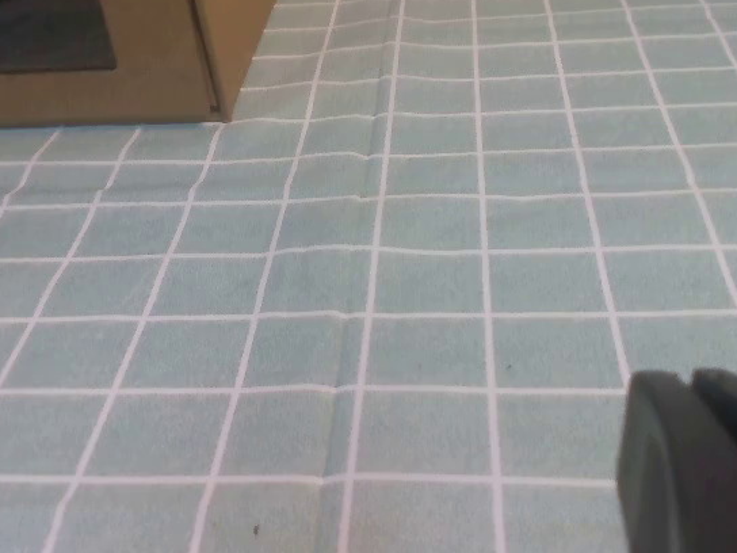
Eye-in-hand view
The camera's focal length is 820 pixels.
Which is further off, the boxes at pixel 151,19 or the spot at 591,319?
the boxes at pixel 151,19
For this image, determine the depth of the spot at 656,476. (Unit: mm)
roughly 98 millimetres
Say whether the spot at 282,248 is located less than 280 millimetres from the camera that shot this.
no
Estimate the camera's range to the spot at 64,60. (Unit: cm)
roughly 43.3 centimetres
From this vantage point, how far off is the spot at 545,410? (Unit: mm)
roughly 283 millimetres
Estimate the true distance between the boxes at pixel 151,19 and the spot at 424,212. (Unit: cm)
roughly 17.1 centimetres
